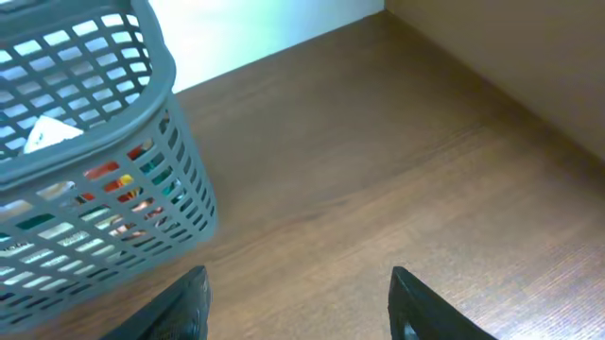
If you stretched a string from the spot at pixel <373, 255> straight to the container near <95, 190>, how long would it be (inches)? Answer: Roughly 13.3 in
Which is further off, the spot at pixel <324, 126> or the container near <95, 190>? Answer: The spot at pixel <324, 126>
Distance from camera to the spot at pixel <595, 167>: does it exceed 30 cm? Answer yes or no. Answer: Yes
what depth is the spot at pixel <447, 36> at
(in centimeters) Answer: Roughly 64.2 cm
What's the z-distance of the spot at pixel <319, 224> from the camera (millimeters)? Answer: Roughly 460 mm
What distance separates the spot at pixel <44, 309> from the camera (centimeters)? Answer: Roughly 38.1 cm
